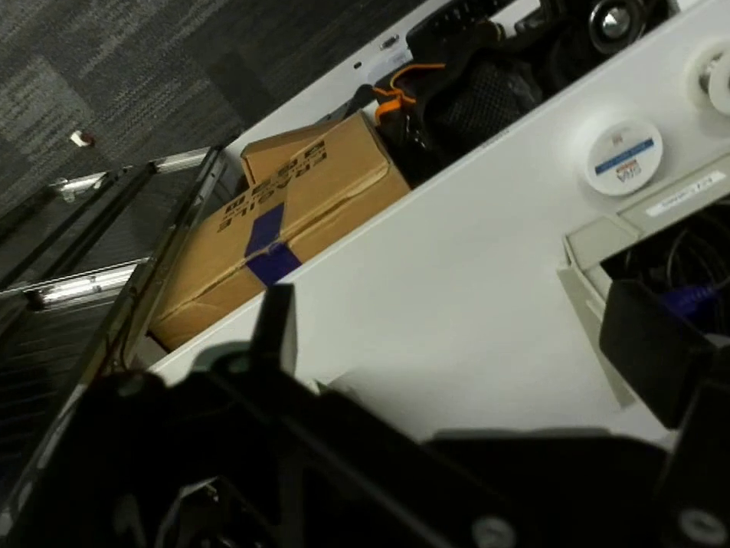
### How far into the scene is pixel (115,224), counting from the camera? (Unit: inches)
about 42.0 in

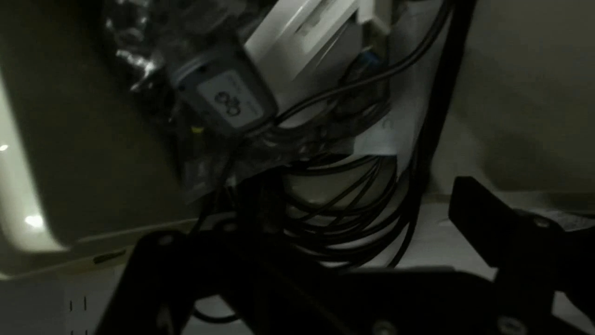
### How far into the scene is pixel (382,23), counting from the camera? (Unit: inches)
about 5.5 in

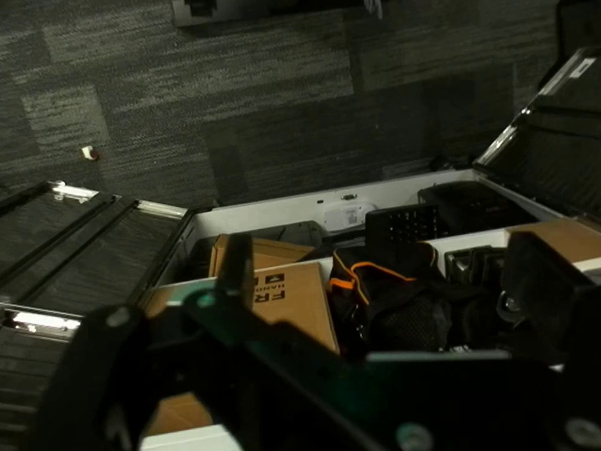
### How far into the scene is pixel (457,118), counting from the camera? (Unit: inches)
about 59.2 in

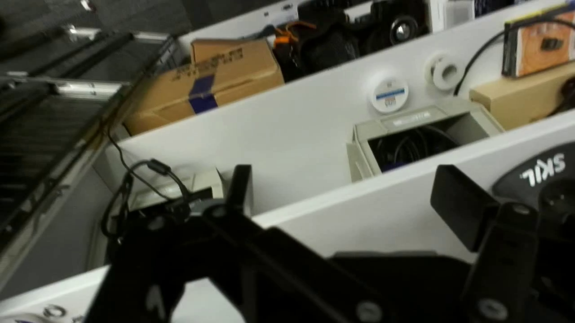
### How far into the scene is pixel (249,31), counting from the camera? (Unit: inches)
about 52.1 in

